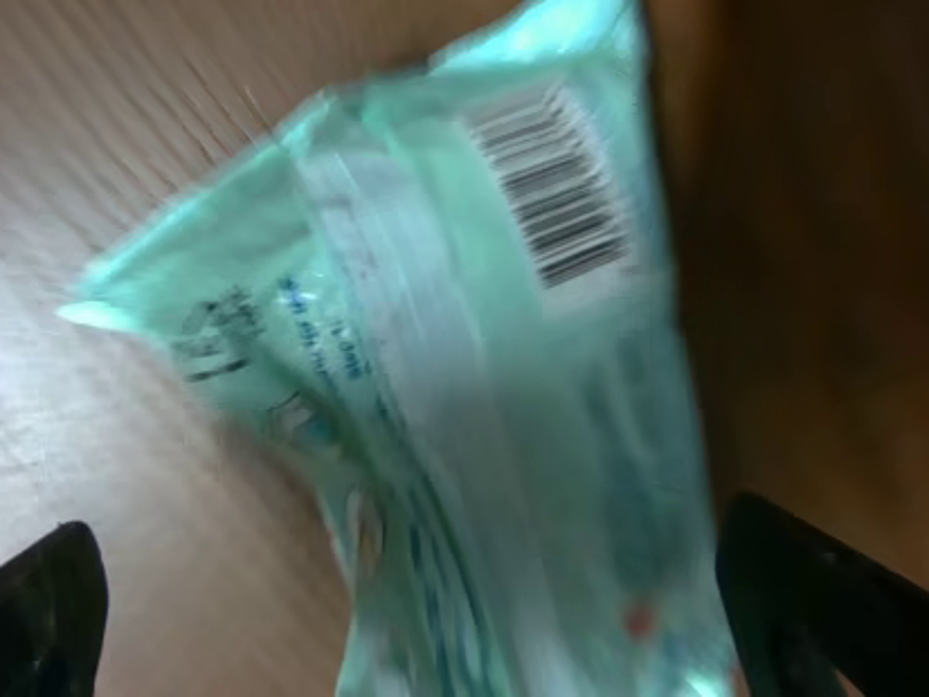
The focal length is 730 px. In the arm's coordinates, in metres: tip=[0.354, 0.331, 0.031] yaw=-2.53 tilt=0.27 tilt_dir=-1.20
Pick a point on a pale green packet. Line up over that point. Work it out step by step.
Pale green packet: at (401, 291)
Where the gripper would land: (381, 491)
Offset right in the picture ≈ 0.003 m
Offset up in the picture ≈ 0.034 m
Picture right, in the arm's axes = (cos(yaw), sin(yaw)) = (cos(-2.53), sin(-2.53)) = (-0.819, -0.574)
Picture up, in the arm's axes = (-sin(yaw), cos(yaw)) = (0.574, -0.819)
Move = offset right × picture right + offset up × picture up = 0.003 × (-0.819, -0.574) + 0.034 × (0.574, -0.819) = (0.017, -0.030) m
Goal = tip + move = (0.354, 0.331) + (0.017, -0.030) = (0.371, 0.301) m
Length of the move = √(0.017² + (-0.030)²) = 0.034 m
Lined up already (within 0.02 m)? 0.034 ≥ 0.02, so no
